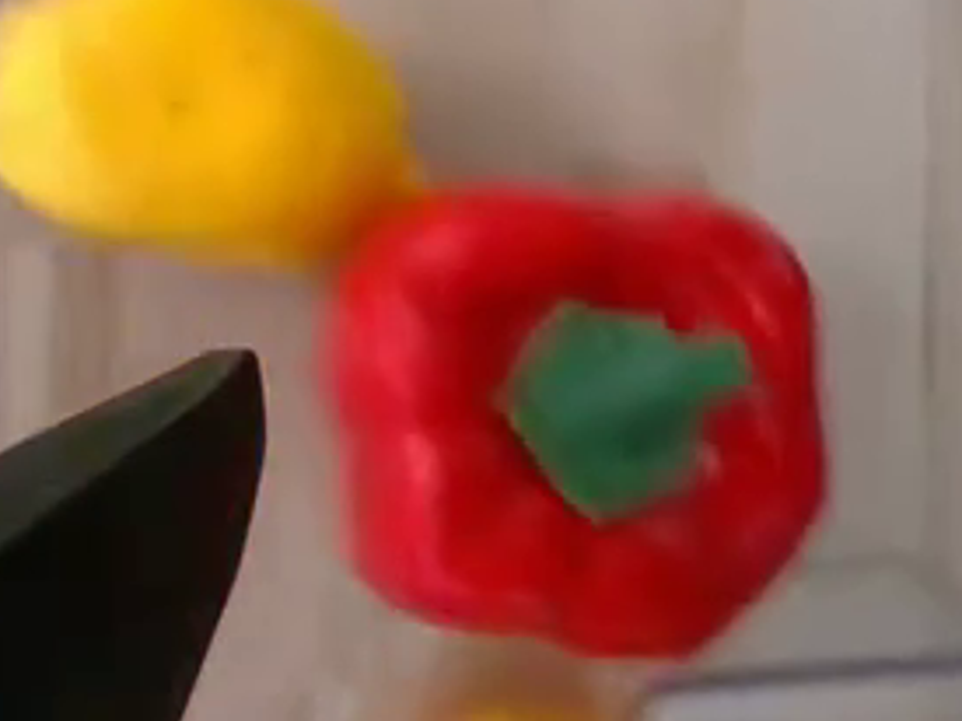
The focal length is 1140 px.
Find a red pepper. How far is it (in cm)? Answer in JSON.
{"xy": [571, 407], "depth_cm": 15.1}
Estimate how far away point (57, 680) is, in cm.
7.2
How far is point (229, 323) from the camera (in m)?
0.215
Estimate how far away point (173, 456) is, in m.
0.087
